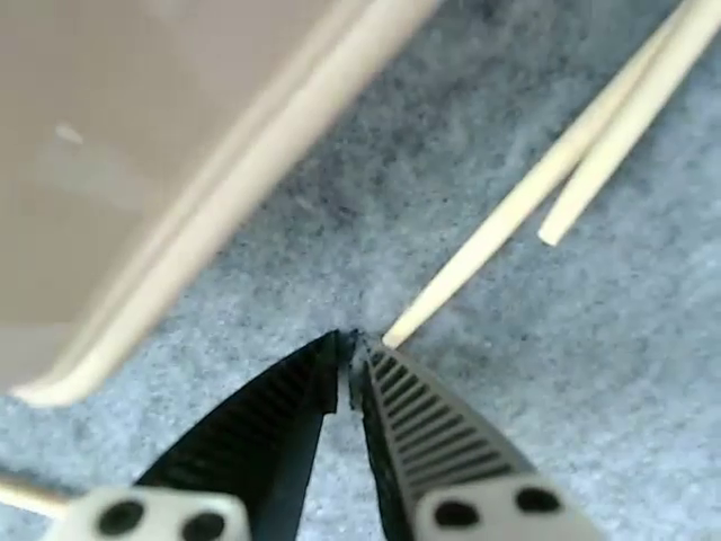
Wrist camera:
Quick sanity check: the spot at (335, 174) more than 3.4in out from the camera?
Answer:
yes
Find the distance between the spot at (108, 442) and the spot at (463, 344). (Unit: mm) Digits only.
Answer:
108
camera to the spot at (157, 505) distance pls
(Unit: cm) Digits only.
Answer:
7.3
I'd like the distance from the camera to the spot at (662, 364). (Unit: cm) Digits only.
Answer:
13.4
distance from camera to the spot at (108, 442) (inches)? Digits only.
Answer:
6.0
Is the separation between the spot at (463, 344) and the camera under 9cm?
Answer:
no
